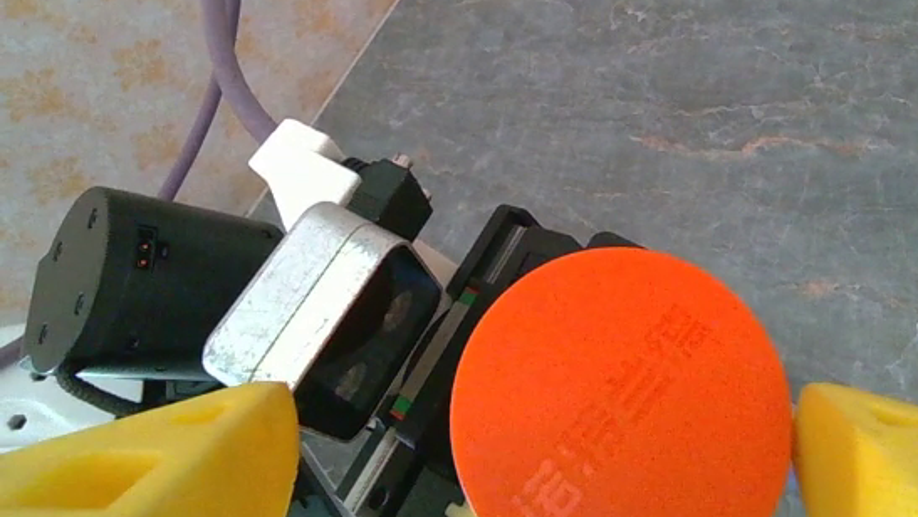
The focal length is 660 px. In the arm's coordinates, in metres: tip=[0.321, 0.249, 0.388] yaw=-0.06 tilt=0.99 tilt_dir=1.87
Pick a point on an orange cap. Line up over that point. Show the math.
Orange cap: pixel (618, 417)
Spot straight below the gripper: (546, 414)
Offset right in the picture ≈ 0.010 m
Offset up in the picture ≈ 0.000 m
Picture right, in the arm's axes = (cos(yaw), sin(yaw)) = (cos(-0.06), sin(-0.06)) = (0.998, -0.060)
Picture up, in the arm's axes = (-sin(yaw), cos(yaw)) = (0.060, 0.998)
Move = offset right × picture right + offset up × picture up = 0.010 × (0.998, -0.060) + 0.000 × (0.060, 0.998) = (0.010, -0.001) m
Goal = tip + move = (0.321, 0.249) + (0.010, -0.001) = (0.331, 0.248) m
Length of the move = √(0.010² + (-0.001)²) = 0.010 m
Lined up already (within 0.02 m)? 0.010 < 0.02, so yes
